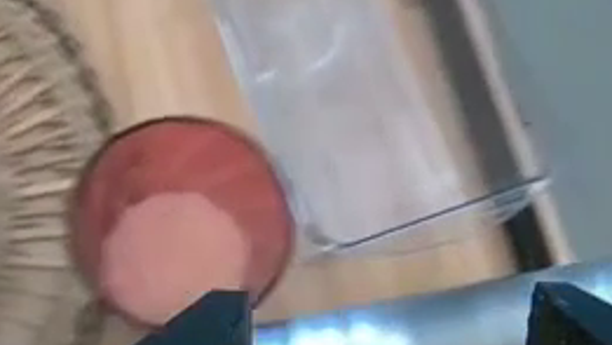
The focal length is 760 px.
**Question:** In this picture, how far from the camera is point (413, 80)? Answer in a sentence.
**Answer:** Seen from the camera, point (413, 80) lies at a depth of 0.532 m.

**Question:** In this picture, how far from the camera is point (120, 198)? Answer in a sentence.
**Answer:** Seen from the camera, point (120, 198) lies at a depth of 0.364 m.

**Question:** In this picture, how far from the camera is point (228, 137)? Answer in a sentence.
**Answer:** Seen from the camera, point (228, 137) lies at a depth of 0.327 m.

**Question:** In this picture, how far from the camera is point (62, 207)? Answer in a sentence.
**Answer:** Seen from the camera, point (62, 207) lies at a depth of 0.451 m.

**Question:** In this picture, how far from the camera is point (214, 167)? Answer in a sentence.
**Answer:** Seen from the camera, point (214, 167) lies at a depth of 0.357 m.

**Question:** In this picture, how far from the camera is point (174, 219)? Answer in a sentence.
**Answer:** Seen from the camera, point (174, 219) lies at a depth of 0.383 m.

